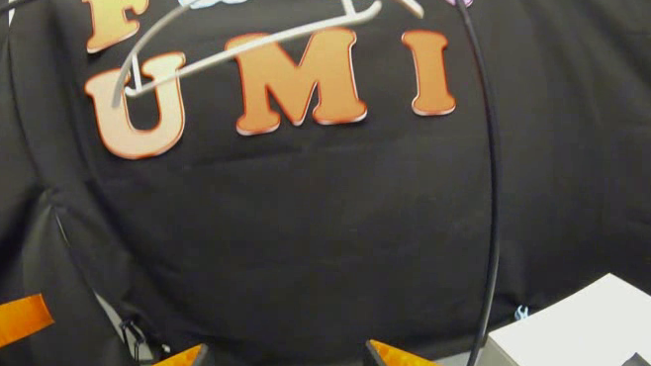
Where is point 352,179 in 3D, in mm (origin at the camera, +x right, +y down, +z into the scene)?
(82, -12, 942)

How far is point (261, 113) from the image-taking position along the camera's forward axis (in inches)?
33.95

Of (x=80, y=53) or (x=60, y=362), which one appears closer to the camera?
(x=60, y=362)

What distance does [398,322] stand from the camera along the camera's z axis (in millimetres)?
1062

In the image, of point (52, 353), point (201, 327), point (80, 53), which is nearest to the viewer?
point (52, 353)

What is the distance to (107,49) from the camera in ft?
2.371

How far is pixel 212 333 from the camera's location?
3.083 ft

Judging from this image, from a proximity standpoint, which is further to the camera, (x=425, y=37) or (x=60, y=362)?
(x=425, y=37)

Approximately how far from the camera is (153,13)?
29.25 inches

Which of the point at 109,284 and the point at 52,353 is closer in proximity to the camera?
the point at 52,353

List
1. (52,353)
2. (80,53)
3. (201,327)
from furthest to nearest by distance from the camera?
(201,327)
(80,53)
(52,353)

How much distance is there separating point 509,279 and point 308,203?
96.8 cm

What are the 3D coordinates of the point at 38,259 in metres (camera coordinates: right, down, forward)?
(-0.851, 0.244, 0.629)

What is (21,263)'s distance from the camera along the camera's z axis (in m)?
0.572

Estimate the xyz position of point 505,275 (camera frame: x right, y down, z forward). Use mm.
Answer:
(779, 417, 1141)

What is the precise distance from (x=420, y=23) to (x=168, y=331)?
150.2 cm

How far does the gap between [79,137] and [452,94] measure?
1.211 metres

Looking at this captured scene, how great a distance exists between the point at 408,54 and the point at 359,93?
0.772 ft

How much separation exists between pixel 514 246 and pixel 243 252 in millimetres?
1070

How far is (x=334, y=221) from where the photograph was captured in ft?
3.122

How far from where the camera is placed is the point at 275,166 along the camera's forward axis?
2.928ft

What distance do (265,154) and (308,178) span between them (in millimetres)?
145

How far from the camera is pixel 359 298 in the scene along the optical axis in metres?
1.010
